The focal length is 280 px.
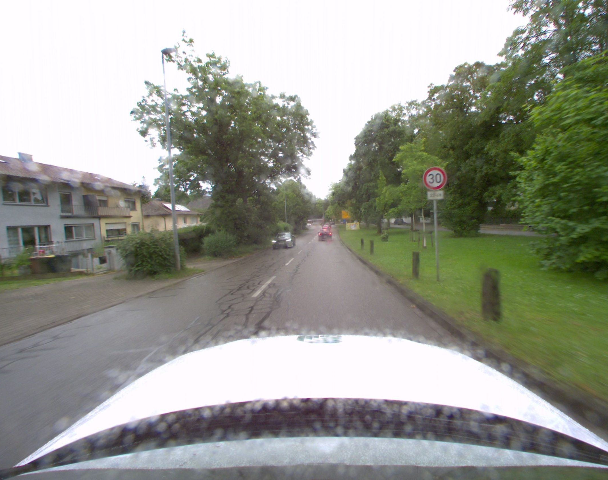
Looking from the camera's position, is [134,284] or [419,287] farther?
[134,284]

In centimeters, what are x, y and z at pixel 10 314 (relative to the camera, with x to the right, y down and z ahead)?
(-618, 154, 615)

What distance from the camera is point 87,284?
9561 mm

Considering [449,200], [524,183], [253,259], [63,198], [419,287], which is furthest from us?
[63,198]

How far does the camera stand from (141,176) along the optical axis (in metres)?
67.2

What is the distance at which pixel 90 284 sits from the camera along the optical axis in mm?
9576

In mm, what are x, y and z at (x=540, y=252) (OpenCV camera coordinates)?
(8400, 418, 9441)

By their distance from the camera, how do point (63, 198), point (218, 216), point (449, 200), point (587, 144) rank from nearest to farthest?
point (587, 144) < point (218, 216) < point (449, 200) < point (63, 198)

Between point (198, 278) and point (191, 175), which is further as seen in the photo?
point (191, 175)

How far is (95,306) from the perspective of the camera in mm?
6799

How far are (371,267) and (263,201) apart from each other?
23.5 m

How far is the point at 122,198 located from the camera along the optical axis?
32282mm

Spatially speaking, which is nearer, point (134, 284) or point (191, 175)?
point (134, 284)

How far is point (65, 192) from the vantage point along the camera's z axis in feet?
82.8

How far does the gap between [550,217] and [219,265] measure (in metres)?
13.2

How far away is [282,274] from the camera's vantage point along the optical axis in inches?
384

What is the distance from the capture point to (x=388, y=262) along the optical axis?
10585mm

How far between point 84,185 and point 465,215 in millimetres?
35763

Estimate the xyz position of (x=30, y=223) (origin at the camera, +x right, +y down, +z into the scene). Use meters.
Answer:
(-19.78, -1.19, 20.87)

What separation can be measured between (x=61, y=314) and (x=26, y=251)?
17115mm

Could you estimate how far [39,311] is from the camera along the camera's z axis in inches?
255

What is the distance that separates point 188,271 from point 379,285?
8224 millimetres

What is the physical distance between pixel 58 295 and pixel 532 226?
1369cm
